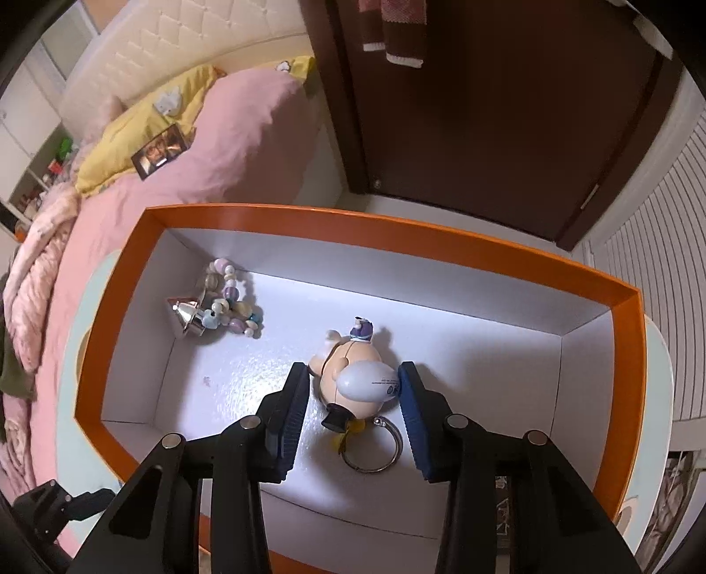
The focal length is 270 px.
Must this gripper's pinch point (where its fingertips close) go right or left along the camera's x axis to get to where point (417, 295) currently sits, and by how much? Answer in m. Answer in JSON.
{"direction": "right", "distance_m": 0.029}

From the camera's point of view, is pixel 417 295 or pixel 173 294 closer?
pixel 417 295

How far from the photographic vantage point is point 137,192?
41.6 centimetres

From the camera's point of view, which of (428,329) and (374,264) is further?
(428,329)

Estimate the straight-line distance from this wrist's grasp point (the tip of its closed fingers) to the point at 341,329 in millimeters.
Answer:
26

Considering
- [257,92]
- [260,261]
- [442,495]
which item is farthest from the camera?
[257,92]

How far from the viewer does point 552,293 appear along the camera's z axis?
8.9 cm

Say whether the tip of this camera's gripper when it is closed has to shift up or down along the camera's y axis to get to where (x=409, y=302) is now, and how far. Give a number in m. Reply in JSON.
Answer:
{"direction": "up", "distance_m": 0.035}

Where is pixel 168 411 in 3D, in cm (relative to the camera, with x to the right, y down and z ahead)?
(-12.2, 7.3, 13.7)

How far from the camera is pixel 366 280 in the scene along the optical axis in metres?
0.129

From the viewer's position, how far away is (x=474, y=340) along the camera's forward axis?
5.06 inches

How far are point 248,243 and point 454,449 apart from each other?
12.3 centimetres

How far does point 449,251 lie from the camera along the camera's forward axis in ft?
0.295

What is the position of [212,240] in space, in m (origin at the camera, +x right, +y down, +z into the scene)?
(-0.077, -0.032, 0.129)

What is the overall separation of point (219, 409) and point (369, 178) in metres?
0.828

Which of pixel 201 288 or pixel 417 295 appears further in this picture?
pixel 201 288

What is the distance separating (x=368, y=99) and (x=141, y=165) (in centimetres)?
55.6

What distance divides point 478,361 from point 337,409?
0.074 metres

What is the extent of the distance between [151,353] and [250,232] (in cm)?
10.9

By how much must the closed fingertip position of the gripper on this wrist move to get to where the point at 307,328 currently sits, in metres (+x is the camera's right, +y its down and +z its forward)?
(-0.026, -0.021, 0.015)

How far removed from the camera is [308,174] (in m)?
0.621

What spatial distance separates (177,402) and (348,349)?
0.123m

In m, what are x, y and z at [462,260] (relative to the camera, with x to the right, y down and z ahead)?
(0.039, -0.014, 0.092)

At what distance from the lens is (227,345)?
148 millimetres

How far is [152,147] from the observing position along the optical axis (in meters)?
0.392

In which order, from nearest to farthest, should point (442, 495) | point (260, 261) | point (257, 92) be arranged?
point (442, 495) < point (260, 261) < point (257, 92)

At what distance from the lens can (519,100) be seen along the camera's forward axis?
0.368 meters
